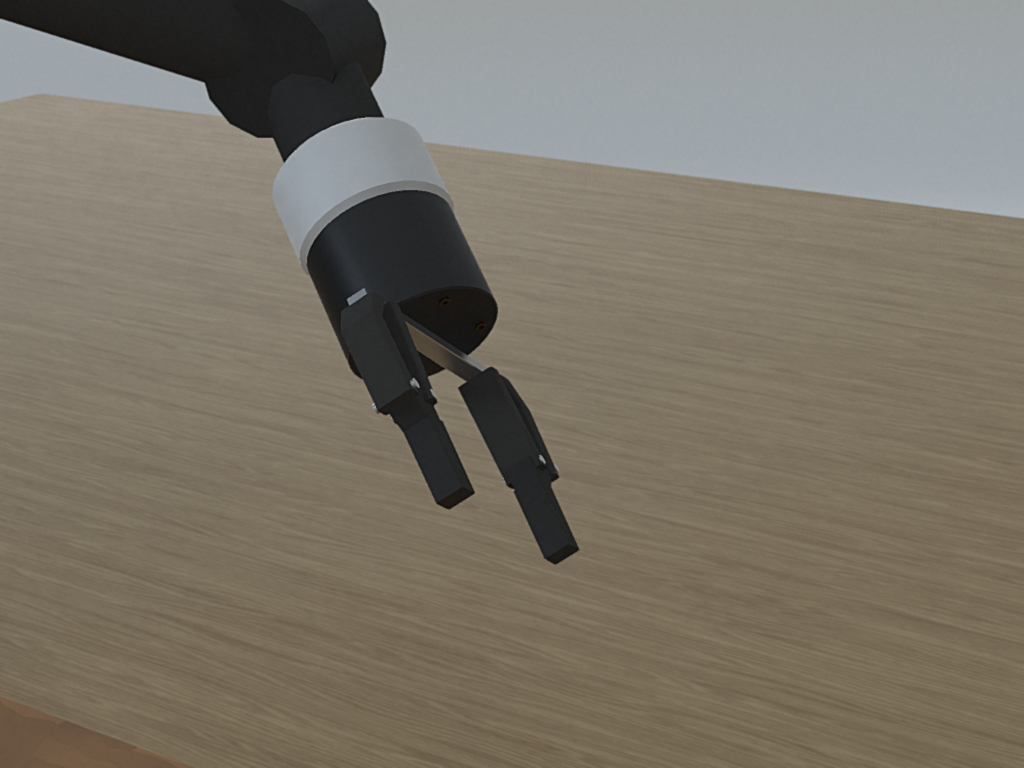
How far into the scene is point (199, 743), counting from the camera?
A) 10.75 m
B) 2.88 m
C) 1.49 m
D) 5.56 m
B
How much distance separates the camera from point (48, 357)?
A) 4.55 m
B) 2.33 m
A
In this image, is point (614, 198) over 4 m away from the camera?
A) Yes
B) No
A
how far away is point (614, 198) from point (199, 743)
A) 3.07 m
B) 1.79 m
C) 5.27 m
A
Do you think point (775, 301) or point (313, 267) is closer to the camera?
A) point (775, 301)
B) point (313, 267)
B
